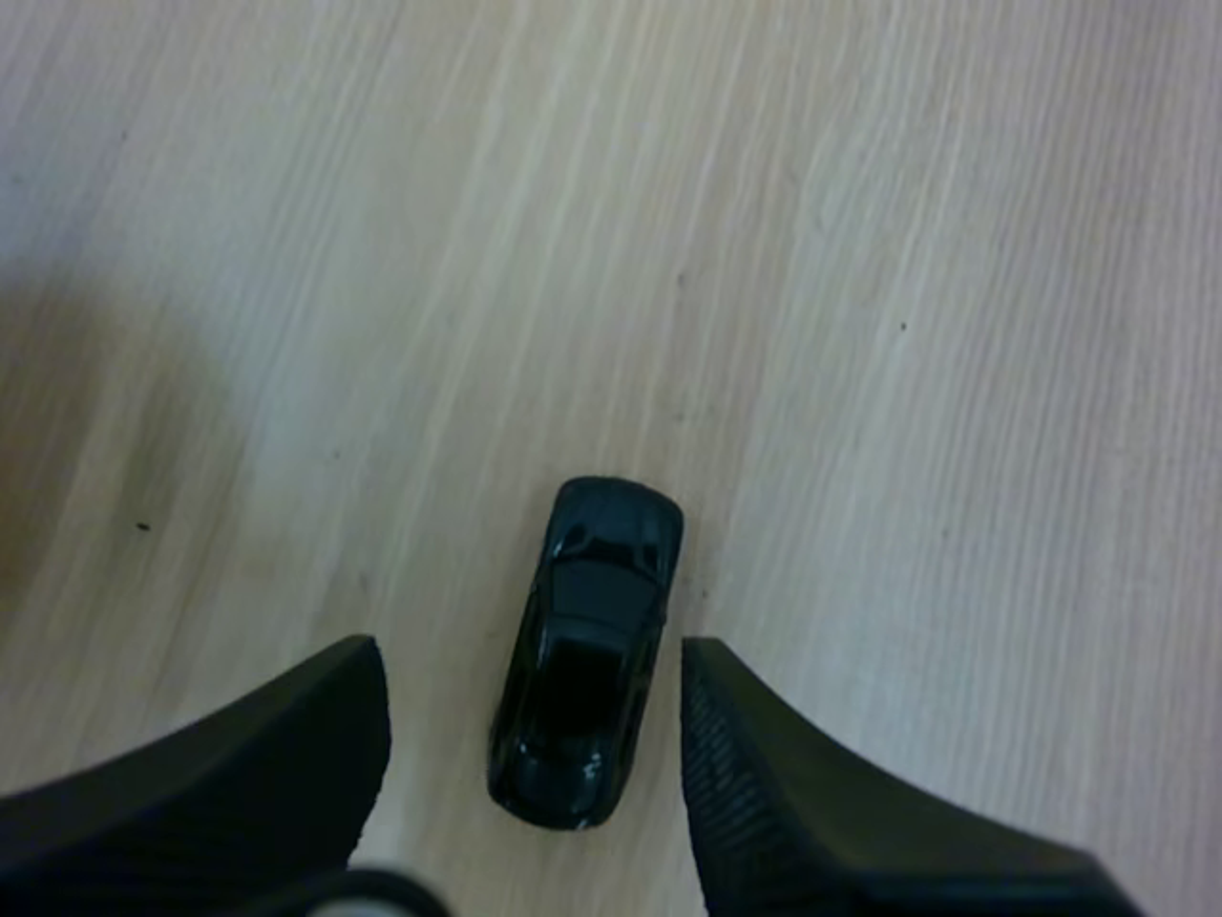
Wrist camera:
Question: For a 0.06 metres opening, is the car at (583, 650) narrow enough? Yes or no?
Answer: Yes.

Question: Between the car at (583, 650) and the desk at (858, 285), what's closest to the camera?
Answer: The car sits closer.

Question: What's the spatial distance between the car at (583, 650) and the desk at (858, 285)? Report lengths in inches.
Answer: They're about 4 inches apart.

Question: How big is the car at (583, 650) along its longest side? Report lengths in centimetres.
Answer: My estimate is 7 centimetres.

